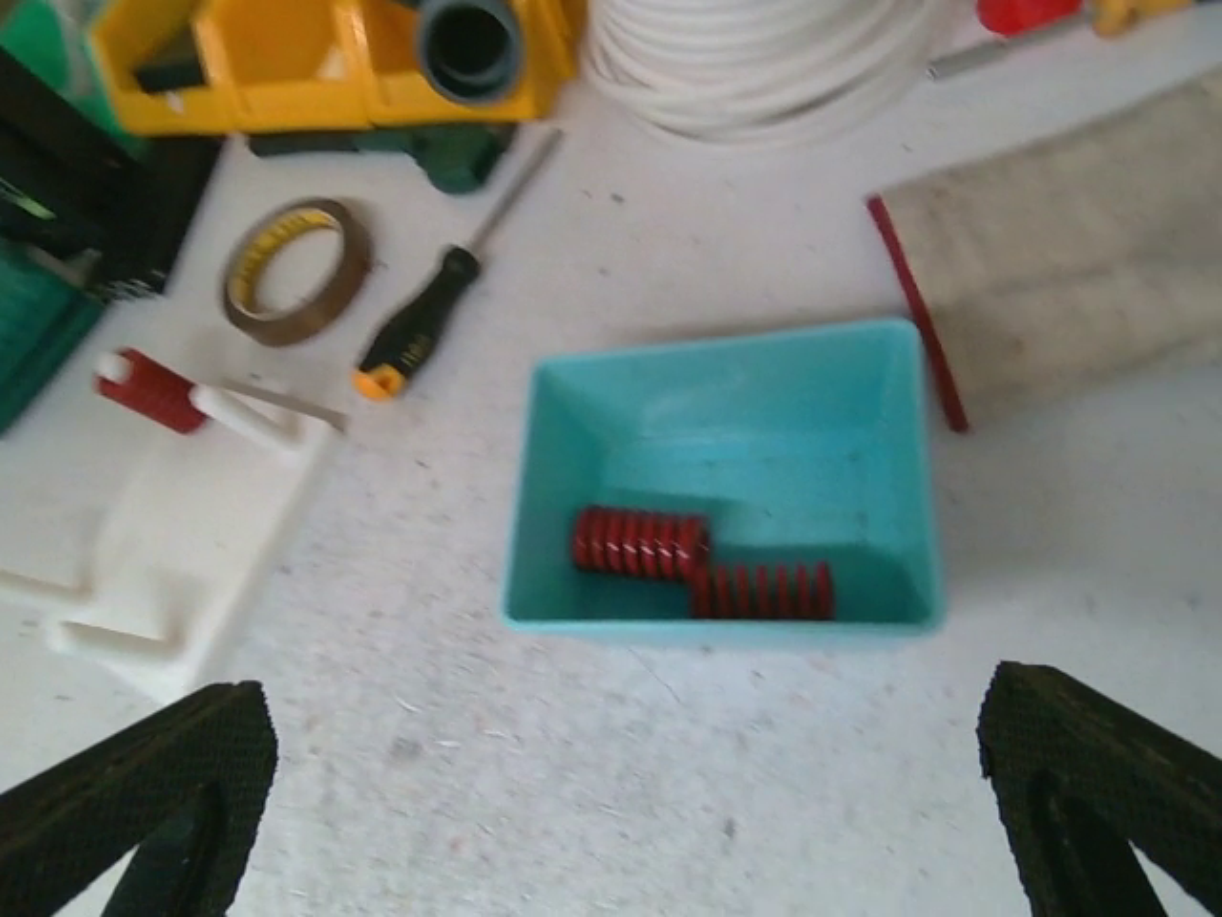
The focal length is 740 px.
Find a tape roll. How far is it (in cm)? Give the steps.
Position in the image: (273, 325)
Endpoints: (239, 328), (352, 215)
Size in the image = sqrt((352 - 239)^2 + (328 - 215)^2) = 160 px
Physical size: about 9.7 cm
Depth = focal length * physical size / size in the image = 740 * 9.7 / 160 = 44.9 cm
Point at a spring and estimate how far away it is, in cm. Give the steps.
Position in the image: (631, 543)
Endpoints: (573, 537), (708, 551)
Size in the image = sqrt((708 - 573)^2 + (551 - 537)^2) = 136 px
Physical size: about 5.5 cm
Depth = focal length * physical size / size in the image = 740 * 5.5 / 136 = 29.9 cm
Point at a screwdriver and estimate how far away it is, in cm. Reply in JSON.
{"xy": [409, 335], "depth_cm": 39.1}
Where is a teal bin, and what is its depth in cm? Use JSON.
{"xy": [787, 438], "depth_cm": 32.3}
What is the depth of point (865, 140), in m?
0.376
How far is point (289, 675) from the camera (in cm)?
35.6
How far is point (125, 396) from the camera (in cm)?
38.6
